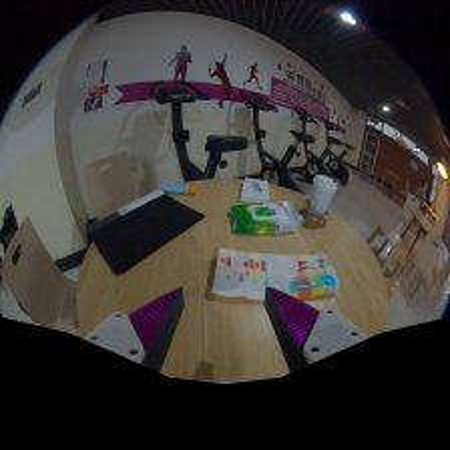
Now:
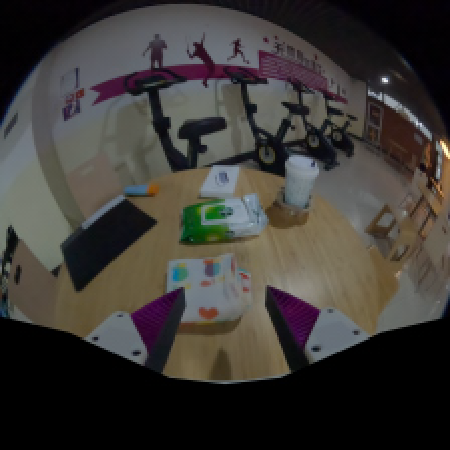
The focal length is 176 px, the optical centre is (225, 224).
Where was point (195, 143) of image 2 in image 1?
[217, 159]
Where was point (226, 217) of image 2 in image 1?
[271, 215]
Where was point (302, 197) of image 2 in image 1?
[324, 206]
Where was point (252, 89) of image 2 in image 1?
[262, 115]
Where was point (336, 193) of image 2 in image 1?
hidden
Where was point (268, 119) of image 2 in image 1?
[272, 145]
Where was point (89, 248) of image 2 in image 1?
[130, 232]
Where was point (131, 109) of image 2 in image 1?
[150, 117]
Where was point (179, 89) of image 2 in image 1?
[197, 106]
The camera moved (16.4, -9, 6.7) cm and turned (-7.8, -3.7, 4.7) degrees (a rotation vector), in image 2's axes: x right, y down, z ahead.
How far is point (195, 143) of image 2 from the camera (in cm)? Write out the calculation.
In image 1: (217, 159)
Lens distortion: too large to triangulate
Depth ~ 103.5 cm
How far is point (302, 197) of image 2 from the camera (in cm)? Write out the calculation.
In image 1: (324, 206)
Lens distortion: too large to triangulate
Depth ~ 43.8 cm
